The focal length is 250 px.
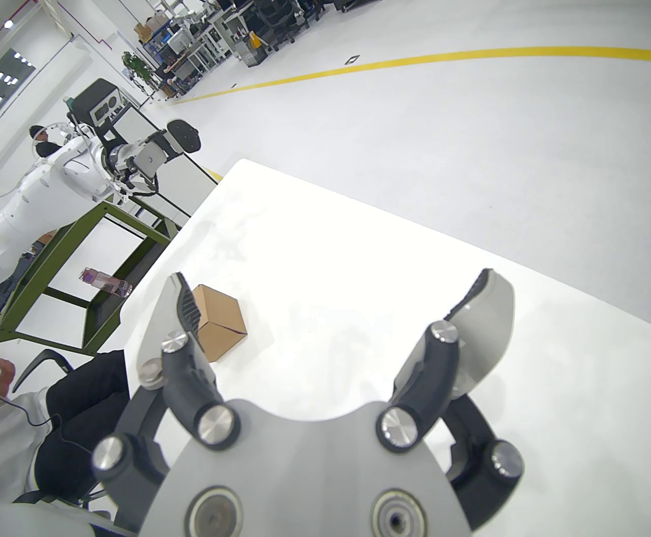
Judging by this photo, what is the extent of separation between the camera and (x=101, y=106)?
12.89 inches

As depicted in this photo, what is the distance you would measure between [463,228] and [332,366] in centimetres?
85.6

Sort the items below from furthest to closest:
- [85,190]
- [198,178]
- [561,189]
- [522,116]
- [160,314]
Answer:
[198,178] > [522,116] > [561,189] > [85,190] > [160,314]

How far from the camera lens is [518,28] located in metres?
1.282

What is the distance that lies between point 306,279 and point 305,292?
0.84 inches

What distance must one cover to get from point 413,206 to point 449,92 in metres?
0.800

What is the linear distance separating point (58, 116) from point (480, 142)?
5868 millimetres

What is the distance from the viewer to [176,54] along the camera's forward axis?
3.651 metres

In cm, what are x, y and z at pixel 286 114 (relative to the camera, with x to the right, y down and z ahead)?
(-27.2, -120.3, 206.4)

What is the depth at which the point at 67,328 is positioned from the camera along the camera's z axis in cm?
227.9

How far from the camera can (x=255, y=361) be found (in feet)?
1.209

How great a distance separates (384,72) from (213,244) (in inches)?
73.01

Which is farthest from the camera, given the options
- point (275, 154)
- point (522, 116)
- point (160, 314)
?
point (275, 154)

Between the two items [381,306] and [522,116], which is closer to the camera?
[381,306]

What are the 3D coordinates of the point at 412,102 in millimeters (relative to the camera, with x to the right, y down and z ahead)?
(564, -900, 1401)

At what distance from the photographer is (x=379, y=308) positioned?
0.305 metres

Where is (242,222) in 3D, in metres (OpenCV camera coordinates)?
(-0.174, -0.073, 0.556)

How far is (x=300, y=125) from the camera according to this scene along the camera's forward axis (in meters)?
1.891

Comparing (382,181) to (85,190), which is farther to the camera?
(382,181)

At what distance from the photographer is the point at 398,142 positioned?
1300mm

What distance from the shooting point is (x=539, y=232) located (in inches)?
30.48

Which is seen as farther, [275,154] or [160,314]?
[275,154]

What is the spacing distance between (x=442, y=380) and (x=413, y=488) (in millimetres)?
28
